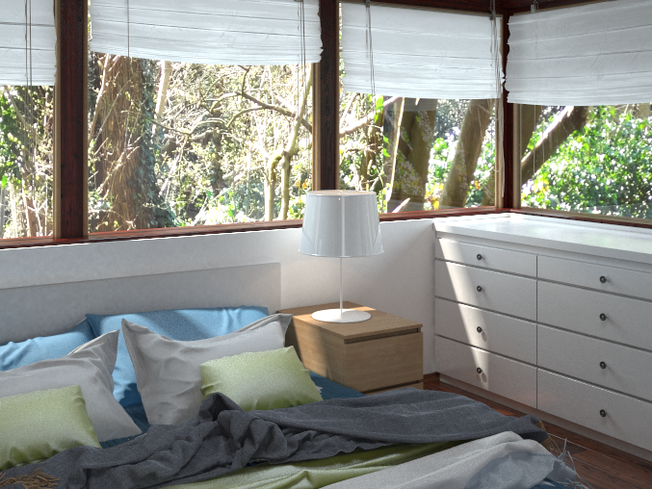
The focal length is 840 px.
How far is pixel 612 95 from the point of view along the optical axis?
4.39 meters

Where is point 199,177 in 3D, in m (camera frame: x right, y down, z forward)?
(-0.61, -0.33, 4.07)

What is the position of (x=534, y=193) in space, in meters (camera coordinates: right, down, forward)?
(1.24, -0.31, 5.02)

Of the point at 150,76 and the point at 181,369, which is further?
the point at 150,76

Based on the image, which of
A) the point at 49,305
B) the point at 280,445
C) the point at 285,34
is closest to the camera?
the point at 280,445

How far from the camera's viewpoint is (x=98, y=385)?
3138 mm

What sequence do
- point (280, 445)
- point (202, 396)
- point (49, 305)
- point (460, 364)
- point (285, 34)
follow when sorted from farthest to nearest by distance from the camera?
point (460, 364), point (285, 34), point (49, 305), point (202, 396), point (280, 445)

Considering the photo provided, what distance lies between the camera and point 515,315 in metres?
4.25

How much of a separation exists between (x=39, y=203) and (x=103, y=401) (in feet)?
3.38

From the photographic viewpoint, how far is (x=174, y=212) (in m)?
4.02

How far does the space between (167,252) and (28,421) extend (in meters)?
1.22

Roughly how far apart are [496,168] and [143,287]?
7.80 ft

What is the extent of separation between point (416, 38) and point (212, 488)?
295cm

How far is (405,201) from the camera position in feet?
15.7

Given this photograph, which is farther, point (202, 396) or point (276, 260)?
point (276, 260)

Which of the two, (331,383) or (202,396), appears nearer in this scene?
(202,396)

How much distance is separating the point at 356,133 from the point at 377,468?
224 centimetres

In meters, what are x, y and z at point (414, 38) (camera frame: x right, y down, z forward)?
(0.50, -1.16, 4.65)

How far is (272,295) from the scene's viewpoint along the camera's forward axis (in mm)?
4157

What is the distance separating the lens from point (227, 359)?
3.33 metres

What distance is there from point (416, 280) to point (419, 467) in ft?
6.74

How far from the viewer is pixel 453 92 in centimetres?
484

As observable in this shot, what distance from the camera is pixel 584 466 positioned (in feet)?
12.0
